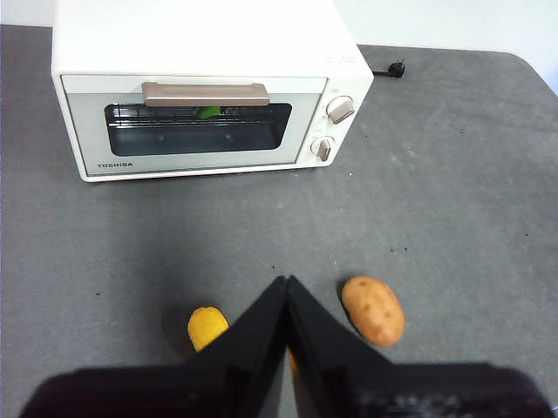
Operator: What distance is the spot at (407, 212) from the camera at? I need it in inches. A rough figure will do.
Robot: Approximately 26in.
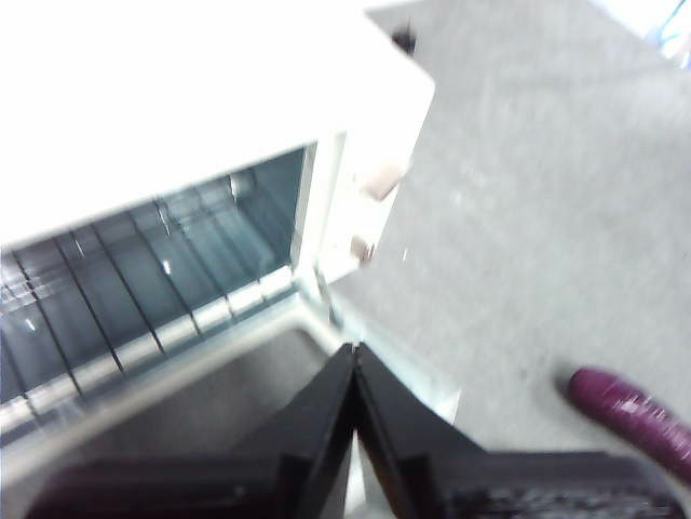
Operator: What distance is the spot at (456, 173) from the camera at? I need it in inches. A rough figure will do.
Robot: Approximately 22in.
